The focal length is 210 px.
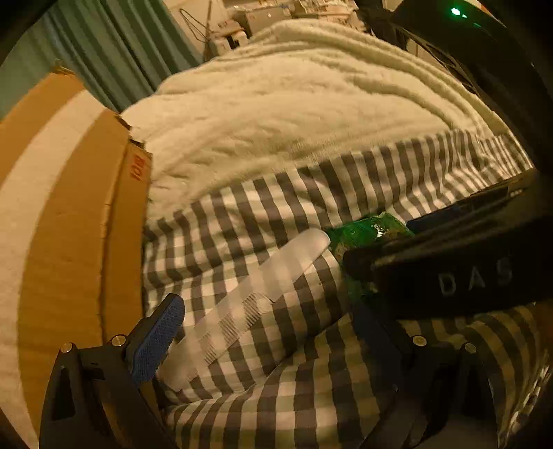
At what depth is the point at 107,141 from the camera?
0.369 feet

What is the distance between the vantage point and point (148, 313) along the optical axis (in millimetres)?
142

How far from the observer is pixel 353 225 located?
0.142 m

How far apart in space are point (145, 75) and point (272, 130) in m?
2.084

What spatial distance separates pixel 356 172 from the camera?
0.488 ft

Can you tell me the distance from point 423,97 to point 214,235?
29.7 centimetres

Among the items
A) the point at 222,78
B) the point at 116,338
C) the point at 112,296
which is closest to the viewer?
the point at 116,338

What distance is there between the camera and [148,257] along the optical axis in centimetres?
16.4

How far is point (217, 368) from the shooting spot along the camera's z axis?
0.118m

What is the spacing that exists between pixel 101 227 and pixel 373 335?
15.3cm

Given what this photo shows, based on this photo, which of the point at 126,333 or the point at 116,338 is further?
the point at 126,333

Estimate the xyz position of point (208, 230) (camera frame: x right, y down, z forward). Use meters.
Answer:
(-0.045, -0.004, 0.157)

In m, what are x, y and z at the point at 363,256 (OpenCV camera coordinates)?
(0.048, 0.010, 0.100)

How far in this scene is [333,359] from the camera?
0.331ft

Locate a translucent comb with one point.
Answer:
[249,304]

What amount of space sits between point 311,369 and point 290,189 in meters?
0.125

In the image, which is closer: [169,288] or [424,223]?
[424,223]

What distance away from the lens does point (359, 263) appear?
4.08 inches
